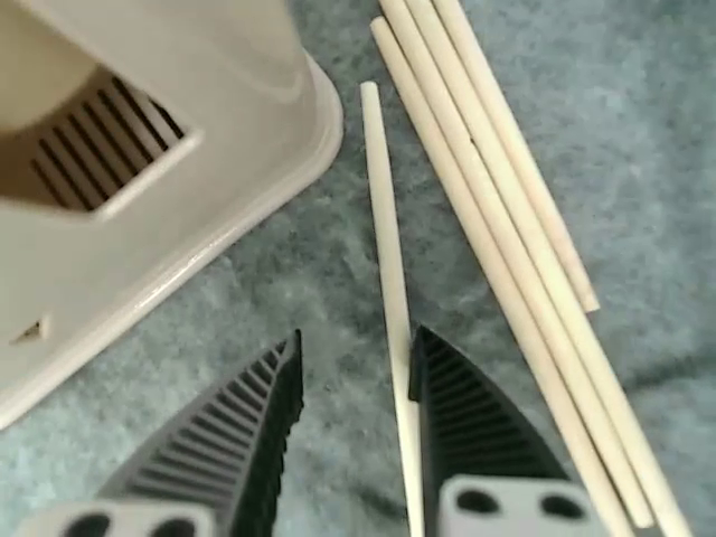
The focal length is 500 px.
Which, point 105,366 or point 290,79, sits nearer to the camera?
point 290,79

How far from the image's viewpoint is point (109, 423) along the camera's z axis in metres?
0.143

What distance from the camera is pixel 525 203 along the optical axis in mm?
128

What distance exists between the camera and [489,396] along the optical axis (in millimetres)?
101

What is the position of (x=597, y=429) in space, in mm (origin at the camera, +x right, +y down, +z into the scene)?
(60, 39, 125)

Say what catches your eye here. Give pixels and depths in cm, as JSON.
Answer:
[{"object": "single chopstick", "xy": [380, 224], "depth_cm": 13.3}]

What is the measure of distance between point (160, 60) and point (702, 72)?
0.435 feet

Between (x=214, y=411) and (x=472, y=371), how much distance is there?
54 mm

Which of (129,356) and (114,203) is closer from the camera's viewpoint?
(114,203)

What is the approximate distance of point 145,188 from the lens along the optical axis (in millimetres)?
87

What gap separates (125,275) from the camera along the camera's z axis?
0.379ft

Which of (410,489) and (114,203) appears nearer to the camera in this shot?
(114,203)

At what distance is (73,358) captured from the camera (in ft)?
0.452

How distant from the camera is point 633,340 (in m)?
0.129

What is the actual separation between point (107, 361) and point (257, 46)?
104 mm

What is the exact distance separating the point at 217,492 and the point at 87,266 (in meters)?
0.051

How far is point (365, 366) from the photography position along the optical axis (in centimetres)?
13.5

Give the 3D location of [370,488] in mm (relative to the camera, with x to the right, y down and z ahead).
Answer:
(4, 58, 134)
